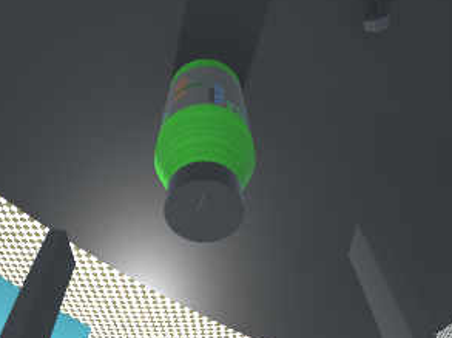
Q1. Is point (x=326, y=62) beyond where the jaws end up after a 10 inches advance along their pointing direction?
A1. No.

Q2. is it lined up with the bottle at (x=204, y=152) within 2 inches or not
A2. Yes.

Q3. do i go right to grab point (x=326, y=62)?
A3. Yes.

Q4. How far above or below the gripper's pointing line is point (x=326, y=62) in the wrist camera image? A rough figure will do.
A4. Up: 1 inch.

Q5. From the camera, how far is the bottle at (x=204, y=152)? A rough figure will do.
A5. 6 inches.

